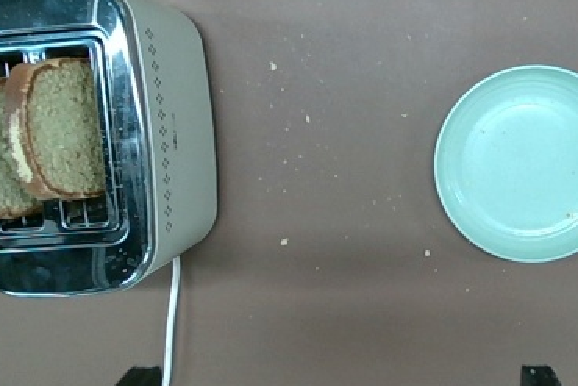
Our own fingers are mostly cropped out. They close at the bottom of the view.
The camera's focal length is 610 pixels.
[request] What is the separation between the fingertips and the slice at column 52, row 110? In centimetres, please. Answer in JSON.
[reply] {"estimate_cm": 36.8}
